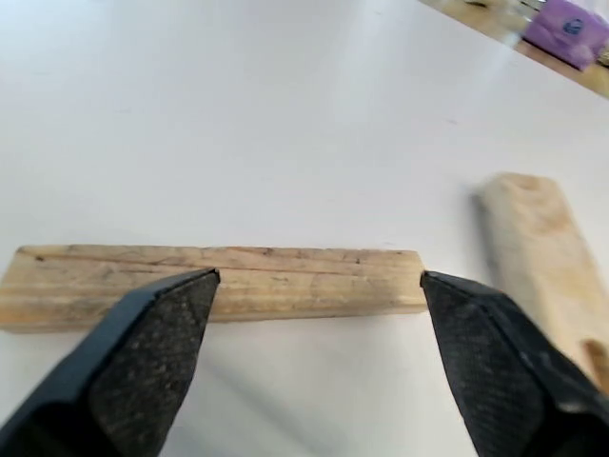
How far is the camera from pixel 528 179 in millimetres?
163

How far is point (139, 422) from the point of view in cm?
5.9

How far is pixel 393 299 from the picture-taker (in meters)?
0.112

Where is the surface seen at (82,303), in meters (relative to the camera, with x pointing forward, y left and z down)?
(0.091, 0.073, 0.016)

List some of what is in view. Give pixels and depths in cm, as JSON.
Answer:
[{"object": "short crossbar", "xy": [285, 284], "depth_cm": 10.7}]

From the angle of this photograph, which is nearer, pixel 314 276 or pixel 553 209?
pixel 314 276

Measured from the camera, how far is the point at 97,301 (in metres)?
0.092

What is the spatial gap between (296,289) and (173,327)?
0.149 ft

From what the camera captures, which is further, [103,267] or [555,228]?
[555,228]

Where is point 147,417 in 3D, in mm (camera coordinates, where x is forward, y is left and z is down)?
(61, 35, 35)

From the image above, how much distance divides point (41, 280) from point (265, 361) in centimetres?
7.7

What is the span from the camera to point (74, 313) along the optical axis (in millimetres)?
90

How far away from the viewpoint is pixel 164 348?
6.7cm

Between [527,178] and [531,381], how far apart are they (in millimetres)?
152

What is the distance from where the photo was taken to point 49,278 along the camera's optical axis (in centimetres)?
9.2

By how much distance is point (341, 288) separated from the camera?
110 millimetres

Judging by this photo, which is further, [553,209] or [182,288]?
[553,209]
